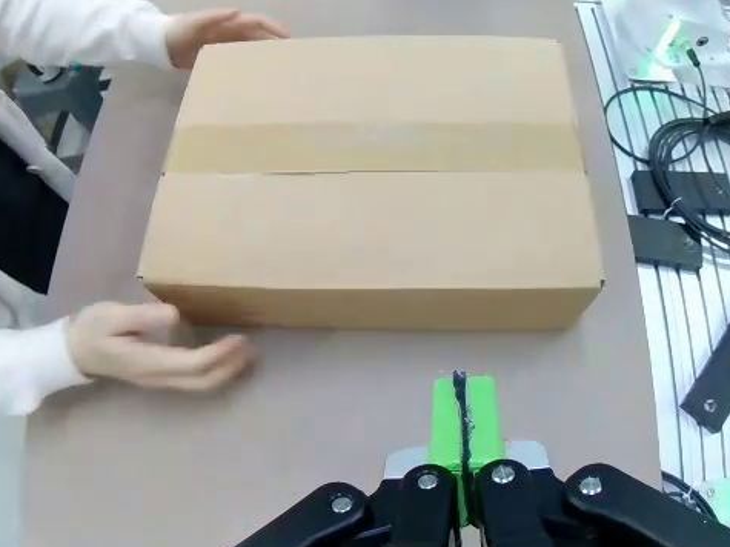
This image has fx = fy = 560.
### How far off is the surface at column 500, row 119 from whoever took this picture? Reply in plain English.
The camera sees the surface at column 500, row 119 at a depth of 43.6 cm.

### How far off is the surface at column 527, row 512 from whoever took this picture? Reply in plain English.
The camera sees the surface at column 527, row 512 at a depth of 8.9 cm.

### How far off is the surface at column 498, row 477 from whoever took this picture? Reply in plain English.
The camera sees the surface at column 498, row 477 at a depth of 10.2 cm.

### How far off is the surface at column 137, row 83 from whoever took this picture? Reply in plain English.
The camera sees the surface at column 137, row 83 at a depth of 62.9 cm.

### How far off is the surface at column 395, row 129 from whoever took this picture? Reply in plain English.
The camera sees the surface at column 395, row 129 at a depth of 44.0 cm.

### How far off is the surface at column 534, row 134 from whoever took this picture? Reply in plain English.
The camera sees the surface at column 534, row 134 at a depth of 42.8 cm.

